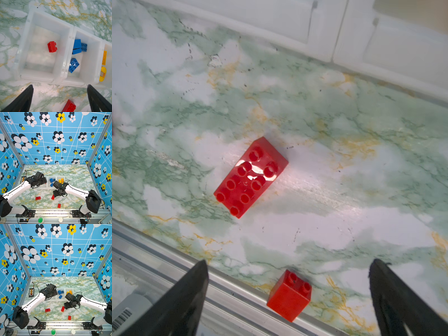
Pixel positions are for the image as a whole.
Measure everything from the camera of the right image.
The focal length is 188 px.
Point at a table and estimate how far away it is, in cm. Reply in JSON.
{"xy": [382, 189], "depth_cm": 15.3}
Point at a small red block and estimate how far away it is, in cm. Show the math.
Location: (289, 295)
Endpoints: (277, 313), (302, 279)
Size in pixels = sqrt((302 - 277)^2 + (313 - 279)^2) = 42 px
Real size ≈ 4.1 cm
Depth = focal length * real size / size in pixels = 188 * 4.1 / 42 = 18.4 cm
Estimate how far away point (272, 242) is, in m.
0.191
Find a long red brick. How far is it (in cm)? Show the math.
Location: (250, 181)
Endpoints: (223, 204), (275, 148)
Size in pixels = sqrt((275 - 223)^2 + (204 - 148)^2) = 76 px
Real size ≈ 6.6 cm
Depth = focal length * real size / size in pixels = 188 * 6.6 / 76 = 16.3 cm
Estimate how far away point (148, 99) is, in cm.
17.8
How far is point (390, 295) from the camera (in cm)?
7.5
